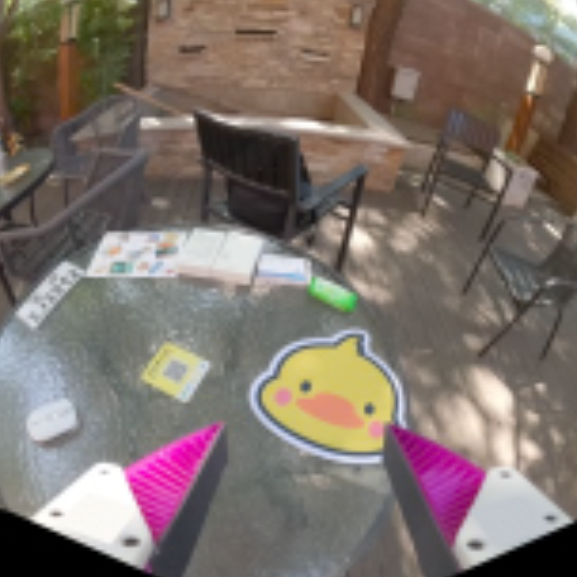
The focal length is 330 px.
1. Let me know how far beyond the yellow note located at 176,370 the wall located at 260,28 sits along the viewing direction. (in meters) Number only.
2.42
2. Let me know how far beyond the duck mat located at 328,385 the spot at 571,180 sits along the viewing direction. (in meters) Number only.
2.75
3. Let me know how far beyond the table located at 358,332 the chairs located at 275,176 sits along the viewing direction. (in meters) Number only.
0.47
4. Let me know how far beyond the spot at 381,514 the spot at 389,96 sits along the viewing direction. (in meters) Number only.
3.42
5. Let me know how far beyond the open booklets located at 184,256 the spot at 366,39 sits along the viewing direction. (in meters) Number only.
2.43
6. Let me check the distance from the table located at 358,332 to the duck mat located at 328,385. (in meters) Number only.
0.13
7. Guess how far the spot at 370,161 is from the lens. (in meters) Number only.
2.42
